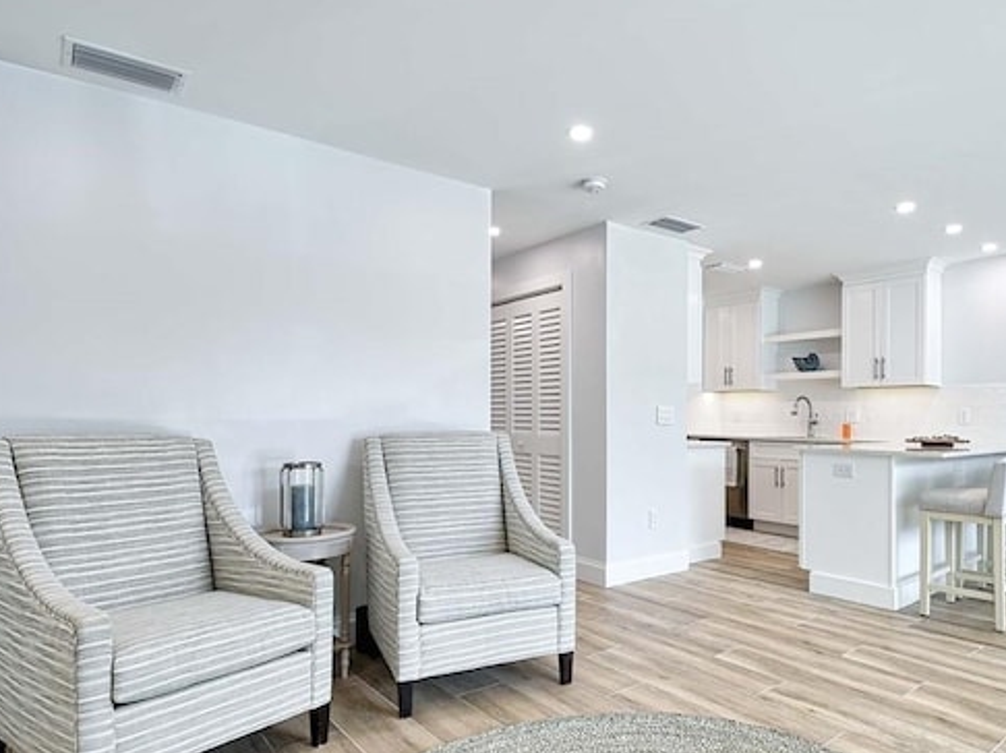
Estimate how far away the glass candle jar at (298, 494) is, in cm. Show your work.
Opposite edges: (301, 461), (301, 536)
Physical span ≈ 31.3 cm
Span in the image = 536 - 461 = 75 px
Focal length ≈ 690 px
Distance = focal length · physical span / span in the image = 690 · 31.3 / 75 = 288.0 cm
